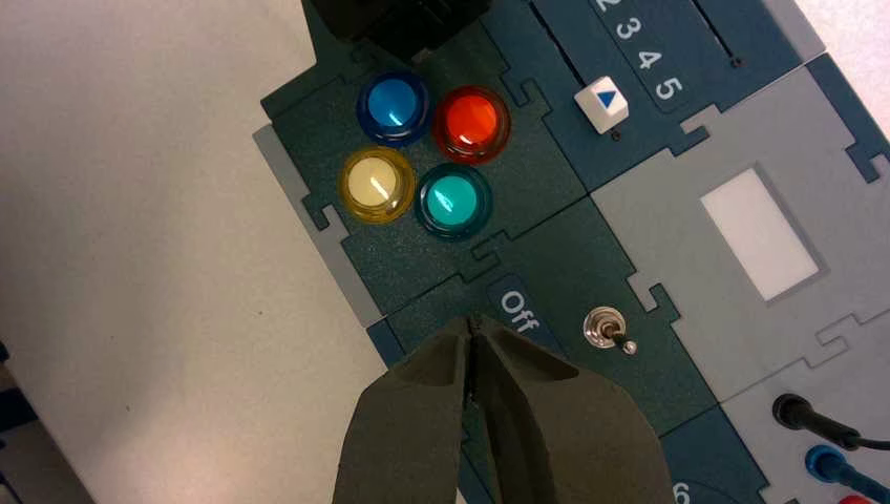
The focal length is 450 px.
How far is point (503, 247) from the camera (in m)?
0.184
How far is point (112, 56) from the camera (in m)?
0.293
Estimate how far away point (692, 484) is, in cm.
17.7
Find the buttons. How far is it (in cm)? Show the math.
Position in the image: (452, 200)
Edge pixels: (418, 194), (491, 210)
Span in the image = √((491 − 418)² + (210 − 194)²) = 75 px
Real span ≈ 3.1 cm
Distance from the camera = focal length × real span ÷ span in the image = 450 × 3.1 ÷ 75 = 18.6 cm
